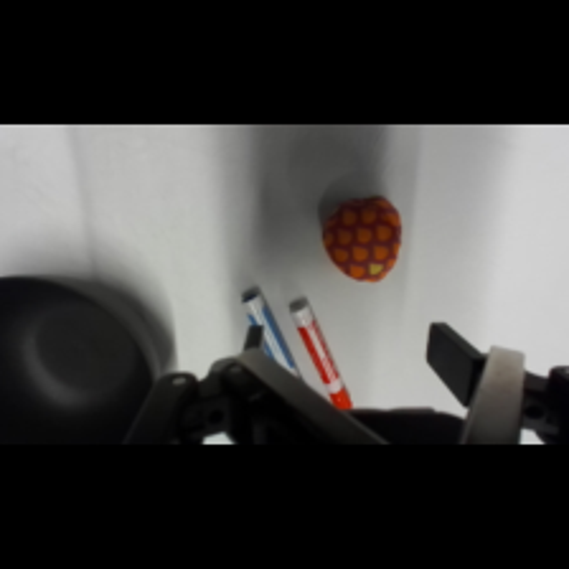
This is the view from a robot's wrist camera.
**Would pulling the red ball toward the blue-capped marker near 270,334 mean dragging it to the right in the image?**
no

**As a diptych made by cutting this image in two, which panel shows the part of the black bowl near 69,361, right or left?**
left

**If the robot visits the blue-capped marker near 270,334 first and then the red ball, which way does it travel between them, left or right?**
right

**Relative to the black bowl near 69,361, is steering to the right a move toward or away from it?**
away from

